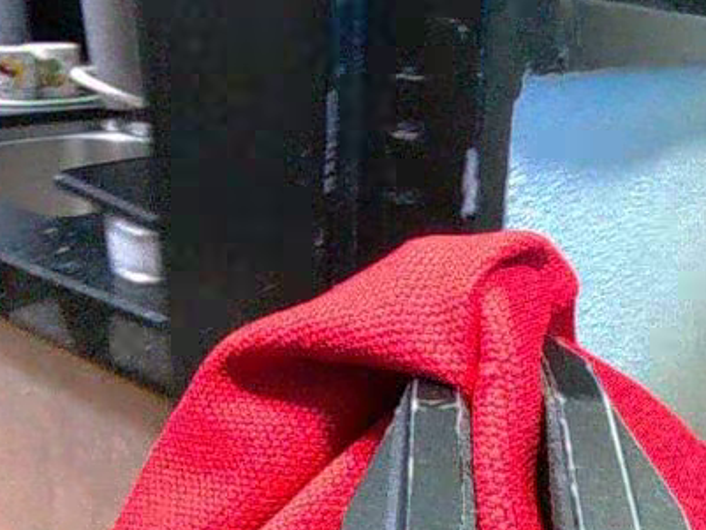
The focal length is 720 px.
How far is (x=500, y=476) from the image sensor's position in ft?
0.25

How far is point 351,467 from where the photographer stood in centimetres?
9.1

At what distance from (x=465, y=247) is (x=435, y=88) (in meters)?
0.11

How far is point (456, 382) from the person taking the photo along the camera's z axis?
83 mm

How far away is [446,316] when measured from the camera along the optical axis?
86mm

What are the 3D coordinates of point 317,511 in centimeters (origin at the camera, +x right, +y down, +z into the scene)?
(-0.4, 3.0, 8.9)

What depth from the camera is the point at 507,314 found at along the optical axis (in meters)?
0.09

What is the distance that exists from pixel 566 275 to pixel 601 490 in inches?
1.76

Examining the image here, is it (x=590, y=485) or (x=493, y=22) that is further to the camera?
(x=493, y=22)

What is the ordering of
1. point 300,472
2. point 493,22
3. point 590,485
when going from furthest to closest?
point 493,22, point 300,472, point 590,485

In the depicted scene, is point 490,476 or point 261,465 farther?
point 261,465

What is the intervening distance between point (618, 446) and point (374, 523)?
2.7 cm

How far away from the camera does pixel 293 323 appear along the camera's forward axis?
9.8 centimetres

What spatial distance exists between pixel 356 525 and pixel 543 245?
5.2 cm

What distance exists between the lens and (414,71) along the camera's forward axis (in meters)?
0.20

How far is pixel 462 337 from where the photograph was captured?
84 millimetres

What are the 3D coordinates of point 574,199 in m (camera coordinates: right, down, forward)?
(0.102, -0.030, 0.326)

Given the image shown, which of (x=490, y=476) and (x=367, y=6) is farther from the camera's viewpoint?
(x=367, y=6)

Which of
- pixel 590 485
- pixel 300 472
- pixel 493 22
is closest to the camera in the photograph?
pixel 590 485

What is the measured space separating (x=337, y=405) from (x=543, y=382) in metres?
0.03

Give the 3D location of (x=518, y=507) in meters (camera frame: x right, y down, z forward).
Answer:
(0.017, 0.025, 0.073)

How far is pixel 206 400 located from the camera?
4.29 inches
